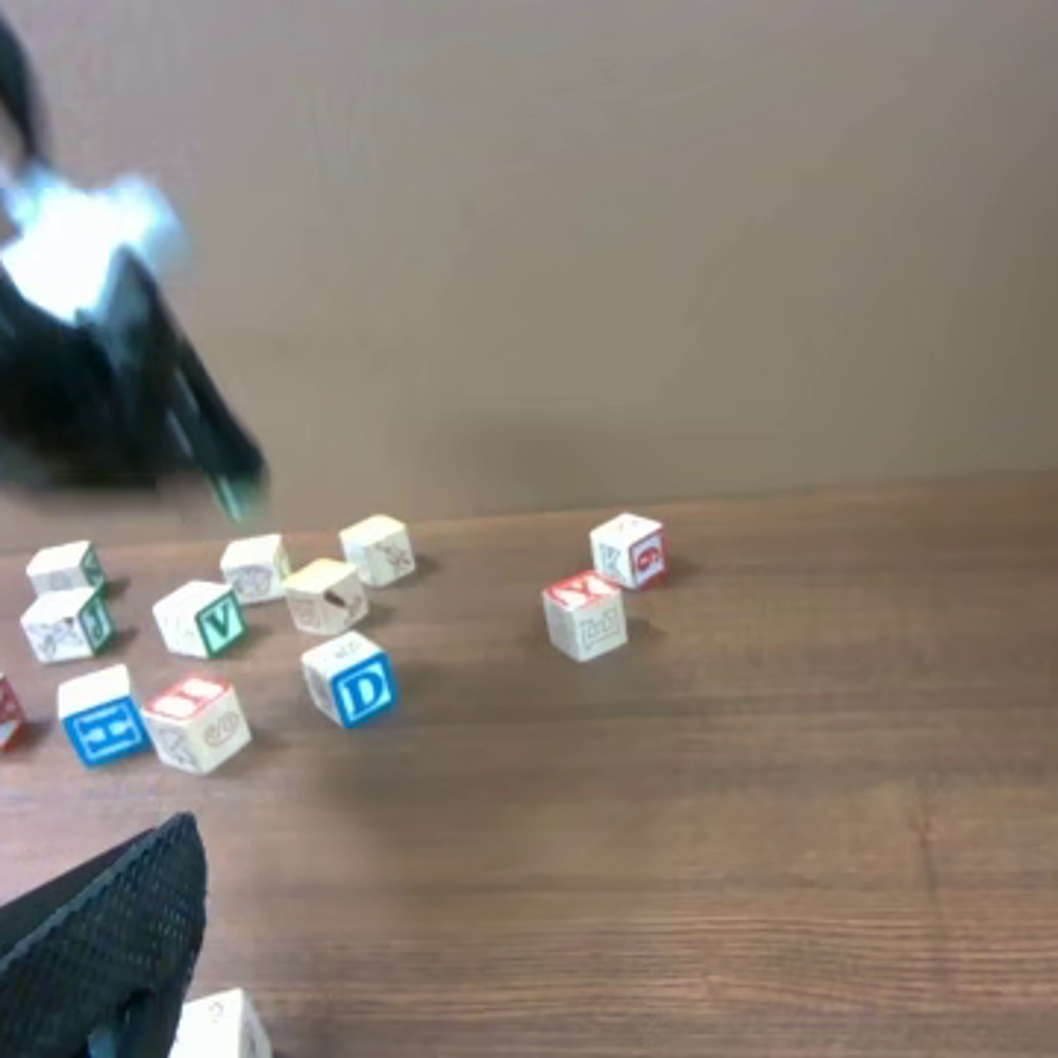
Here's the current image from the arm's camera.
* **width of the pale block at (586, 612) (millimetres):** 38
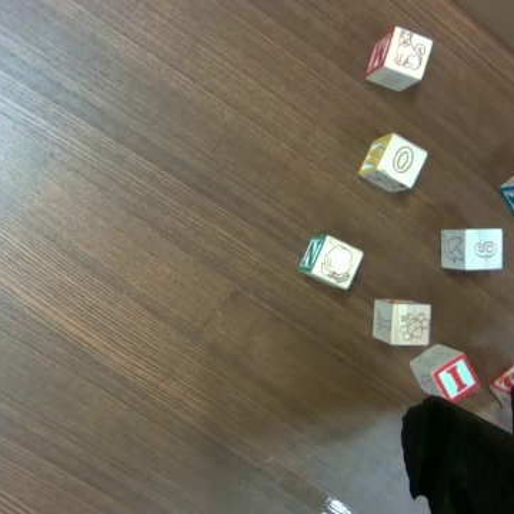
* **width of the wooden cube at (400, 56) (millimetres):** 40
